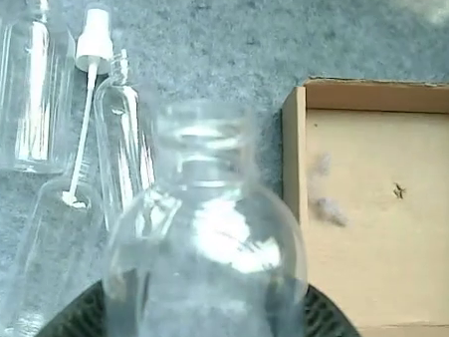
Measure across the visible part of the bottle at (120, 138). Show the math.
Actual size ≈ 3.5 cm
Opposite edges: (98, 140), (152, 137)
Apparent size = √((152 − 98)² + (140 − 137)²) = 54 px
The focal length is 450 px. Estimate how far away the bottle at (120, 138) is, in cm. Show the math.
Depth = focal length × actual size ÷ apparent size = 450 × 3.5 ÷ 54 = 29.2 cm
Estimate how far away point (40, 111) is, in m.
0.291
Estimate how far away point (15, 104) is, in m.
0.290
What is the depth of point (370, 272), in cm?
29.9
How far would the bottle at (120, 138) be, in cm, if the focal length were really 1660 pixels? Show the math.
Depth = focal length × actual size ÷ apparent size = 1660 × 3.5 ÷ 54 = 107.6 cm
